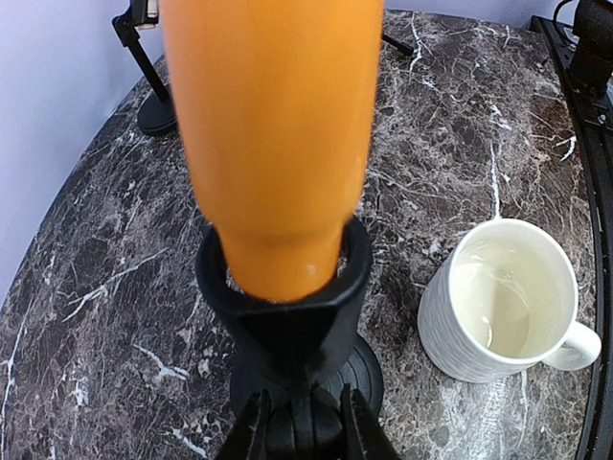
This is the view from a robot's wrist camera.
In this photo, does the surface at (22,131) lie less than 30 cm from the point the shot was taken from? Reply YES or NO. NO.
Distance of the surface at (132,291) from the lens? 31.1 cm.
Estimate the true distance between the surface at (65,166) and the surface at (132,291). 31.9 cm.
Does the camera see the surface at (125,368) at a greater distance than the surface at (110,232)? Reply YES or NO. NO.
